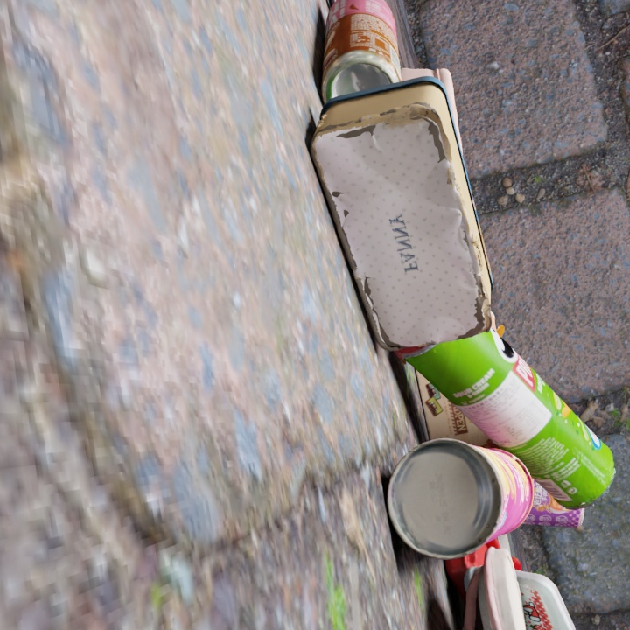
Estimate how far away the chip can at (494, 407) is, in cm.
67.6
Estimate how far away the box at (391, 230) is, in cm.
52.5
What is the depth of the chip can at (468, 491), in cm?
56.3
